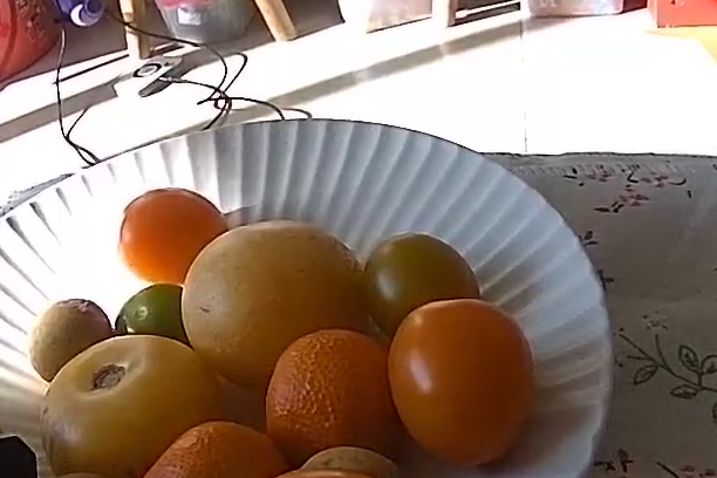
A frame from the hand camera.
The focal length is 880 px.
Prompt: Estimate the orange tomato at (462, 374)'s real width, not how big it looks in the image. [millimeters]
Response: Roughly 31 millimetres

